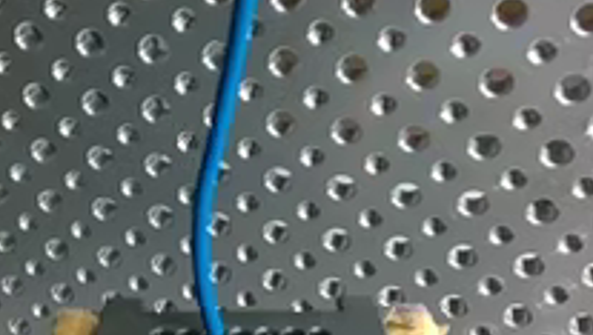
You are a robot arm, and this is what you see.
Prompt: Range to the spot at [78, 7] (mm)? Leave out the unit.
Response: 256

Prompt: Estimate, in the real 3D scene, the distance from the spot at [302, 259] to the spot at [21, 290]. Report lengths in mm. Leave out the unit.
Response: 110

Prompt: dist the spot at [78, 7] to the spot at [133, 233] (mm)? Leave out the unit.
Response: 83

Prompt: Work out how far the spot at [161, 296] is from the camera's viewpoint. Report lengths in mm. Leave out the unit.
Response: 307

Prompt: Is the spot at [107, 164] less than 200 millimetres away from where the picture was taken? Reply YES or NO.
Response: NO

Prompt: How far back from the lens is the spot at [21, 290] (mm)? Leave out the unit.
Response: 318

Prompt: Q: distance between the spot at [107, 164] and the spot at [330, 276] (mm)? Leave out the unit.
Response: 84

